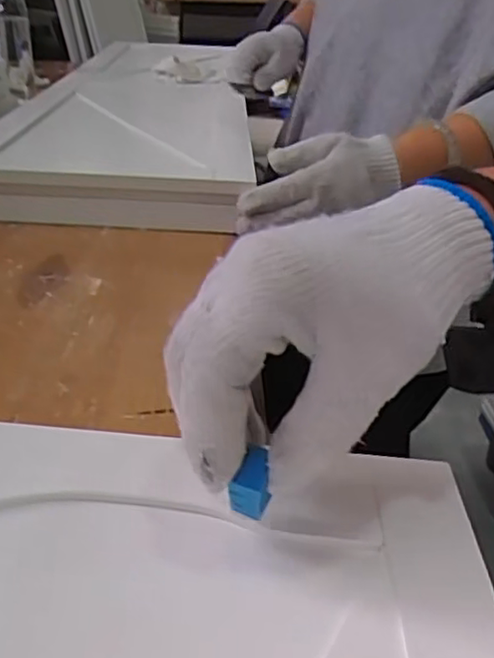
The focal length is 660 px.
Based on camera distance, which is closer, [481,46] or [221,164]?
[481,46]

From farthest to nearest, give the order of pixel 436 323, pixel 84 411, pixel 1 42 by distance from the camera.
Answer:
pixel 1 42
pixel 84 411
pixel 436 323

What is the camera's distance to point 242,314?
0.741ft

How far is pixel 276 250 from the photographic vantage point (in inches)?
9.05

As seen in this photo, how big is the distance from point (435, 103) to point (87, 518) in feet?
2.13

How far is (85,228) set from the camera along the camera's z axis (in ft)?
2.04

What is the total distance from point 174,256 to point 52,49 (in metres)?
1.95

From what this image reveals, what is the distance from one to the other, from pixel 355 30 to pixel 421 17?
0.09 meters

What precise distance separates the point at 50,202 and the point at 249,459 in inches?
18.13

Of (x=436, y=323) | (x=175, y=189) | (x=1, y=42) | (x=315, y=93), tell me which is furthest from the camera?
(x=1, y=42)

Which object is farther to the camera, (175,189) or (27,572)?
(175,189)

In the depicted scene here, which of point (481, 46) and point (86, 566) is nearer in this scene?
point (86, 566)

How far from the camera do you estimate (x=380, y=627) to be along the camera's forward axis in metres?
0.24

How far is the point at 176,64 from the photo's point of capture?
1.19 metres

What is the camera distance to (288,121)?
925 mm

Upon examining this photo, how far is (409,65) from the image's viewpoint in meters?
0.78

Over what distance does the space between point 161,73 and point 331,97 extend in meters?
0.42

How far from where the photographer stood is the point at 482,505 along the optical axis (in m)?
1.65

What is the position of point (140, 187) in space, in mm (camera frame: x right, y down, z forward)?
(-98, -130, 620)

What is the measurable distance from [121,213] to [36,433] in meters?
0.36

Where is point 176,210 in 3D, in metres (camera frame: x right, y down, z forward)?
(-0.067, -0.112, 0.636)

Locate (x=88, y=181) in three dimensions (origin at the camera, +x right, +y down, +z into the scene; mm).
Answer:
(-146, -135, 615)

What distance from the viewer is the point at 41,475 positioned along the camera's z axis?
0.957 ft
